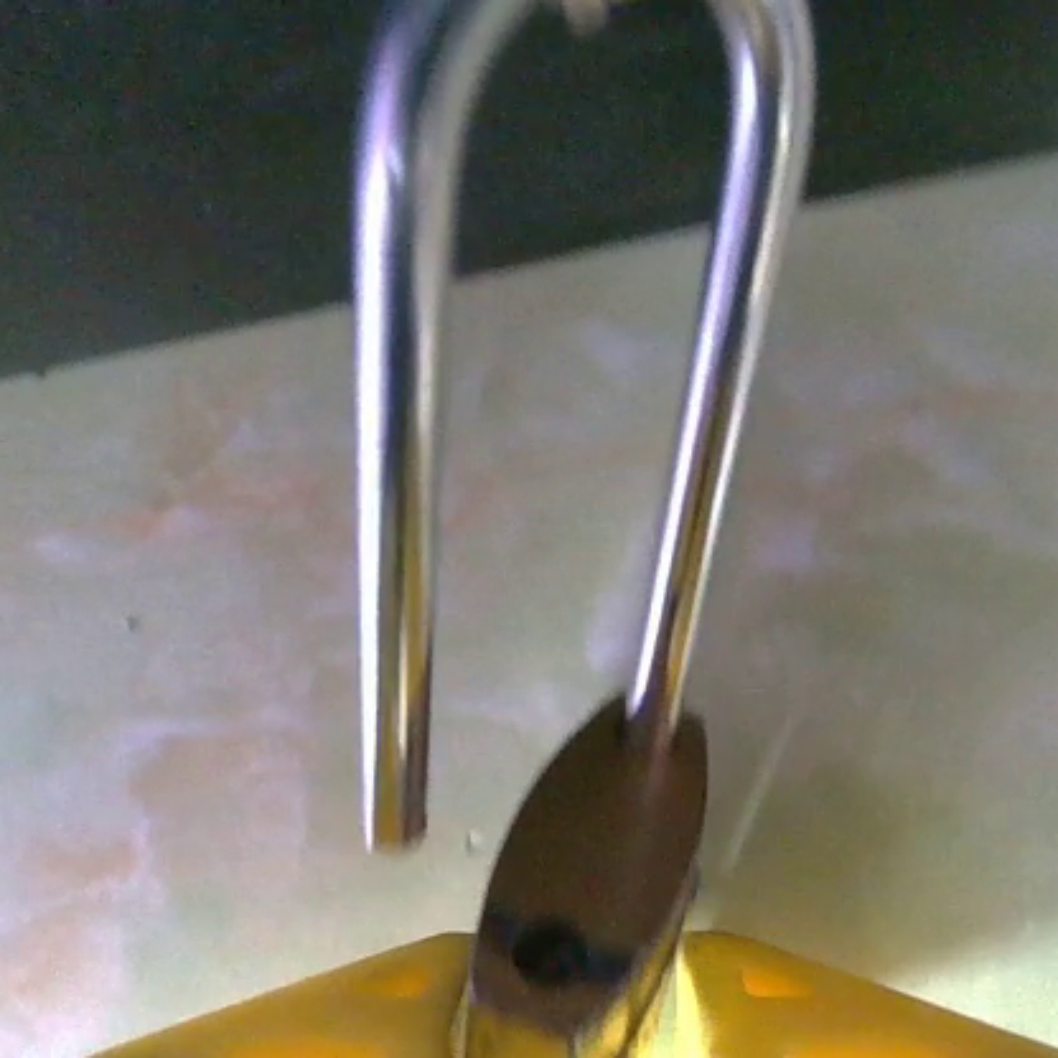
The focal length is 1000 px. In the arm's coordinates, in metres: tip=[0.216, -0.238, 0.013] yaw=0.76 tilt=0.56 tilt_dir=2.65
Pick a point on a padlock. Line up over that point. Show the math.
Padlock: at (583, 929)
Where the gripper would land: (581, 922)
Gap right in the image ≈ 0.004 m
Gap up in the image ≈ 0.006 m
Image right, in the arm's axes = (cos(yaw), sin(yaw)) = (cos(0.76), sin(0.76)) = (0.725, 0.689)
Image up, in the arm's axes = (-sin(yaw), cos(yaw)) = (-0.689, 0.725)
Move = gap right × image right + gap up × image up = 0.004 × (0.725, 0.689) + 0.006 × (-0.689, 0.725) = (-0.001, 0.007) m
New position = tip + move = (0.216, -0.238) + (-0.001, 0.007) = (0.215, -0.231) m
Distance to move = √((-0.001)² + 0.007²) = 0.007 m
Lined up before the move (within 0.02 m)? 0.007 < 0.02, so yes
